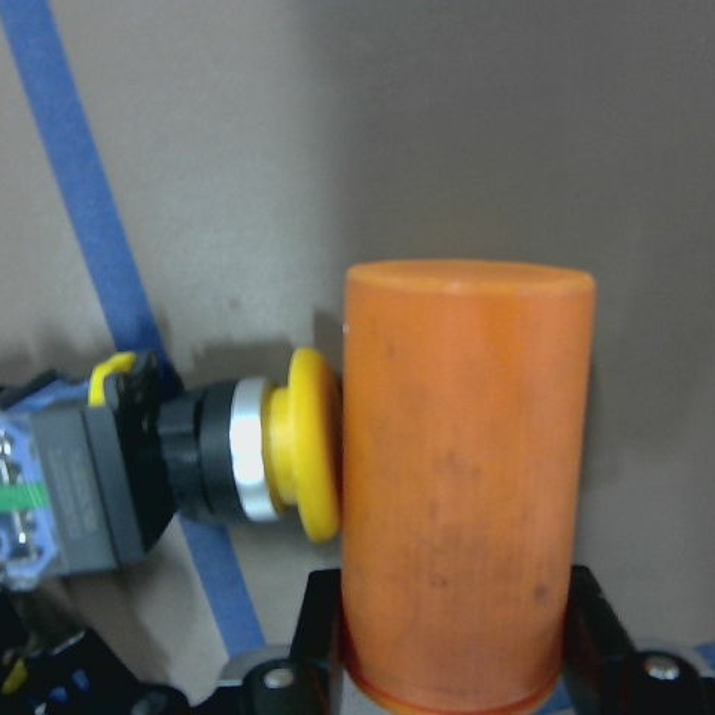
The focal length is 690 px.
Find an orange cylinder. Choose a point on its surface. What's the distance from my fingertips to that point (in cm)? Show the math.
Where the fingertips would meet: at (446, 608), depth: about 16.0 cm
Orange cylinder: at (469, 350), depth: about 11.2 cm
Forward = object depth - fingertip depth = 11.2 - 16.0 = -4.8 cm
Right of the fingertips: about 0.0 cm
Down from the fingertips: about -5.9 cm
Straight-line distance = sqrt(forward^2 + right^2 + down^2) = sqrt((-4.8)^2 + 0.0^2 + (-5.9)^2) = 7.6 cm
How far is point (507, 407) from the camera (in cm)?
11.4
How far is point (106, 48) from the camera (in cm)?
17.3
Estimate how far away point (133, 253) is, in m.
0.19
